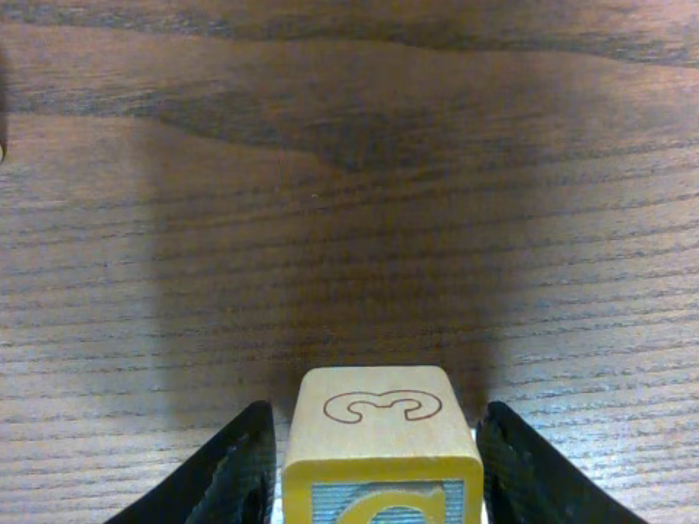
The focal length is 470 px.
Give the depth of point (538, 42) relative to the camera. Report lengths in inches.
Around 3.3in
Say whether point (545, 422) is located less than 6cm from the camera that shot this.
No
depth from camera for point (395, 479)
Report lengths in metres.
Around 0.069m
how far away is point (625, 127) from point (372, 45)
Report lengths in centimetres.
Around 4.9cm
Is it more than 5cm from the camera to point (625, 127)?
Yes
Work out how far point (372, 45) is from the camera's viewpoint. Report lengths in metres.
Around 0.083m
